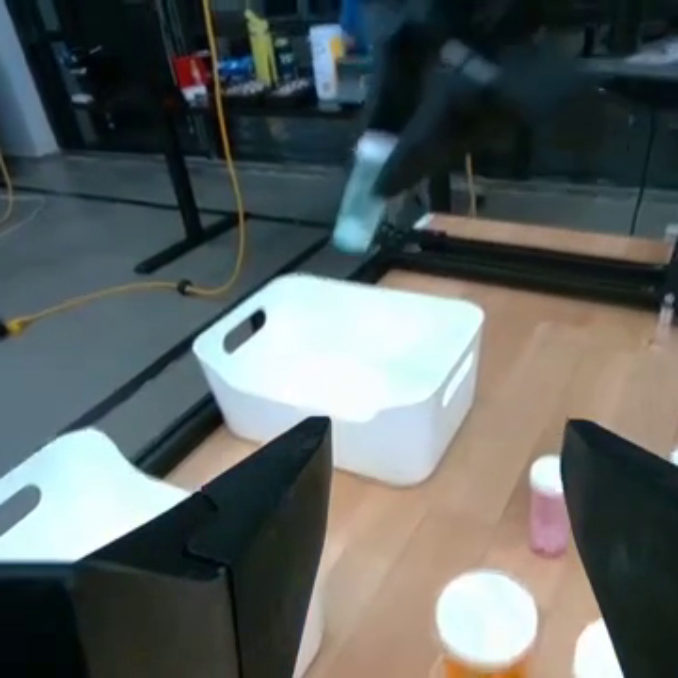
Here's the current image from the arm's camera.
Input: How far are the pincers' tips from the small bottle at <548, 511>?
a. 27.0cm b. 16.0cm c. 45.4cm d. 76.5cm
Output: a
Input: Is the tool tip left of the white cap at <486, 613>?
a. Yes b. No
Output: a
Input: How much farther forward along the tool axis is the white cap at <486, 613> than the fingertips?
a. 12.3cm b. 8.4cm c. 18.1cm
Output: a
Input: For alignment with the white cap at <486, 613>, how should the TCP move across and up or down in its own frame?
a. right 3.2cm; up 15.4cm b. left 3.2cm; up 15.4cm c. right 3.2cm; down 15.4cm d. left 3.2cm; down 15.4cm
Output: c
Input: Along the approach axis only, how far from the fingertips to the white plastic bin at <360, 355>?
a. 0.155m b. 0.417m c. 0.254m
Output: b
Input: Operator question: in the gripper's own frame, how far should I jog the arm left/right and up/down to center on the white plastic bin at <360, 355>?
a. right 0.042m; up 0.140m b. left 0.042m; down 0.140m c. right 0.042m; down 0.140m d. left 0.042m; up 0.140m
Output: b
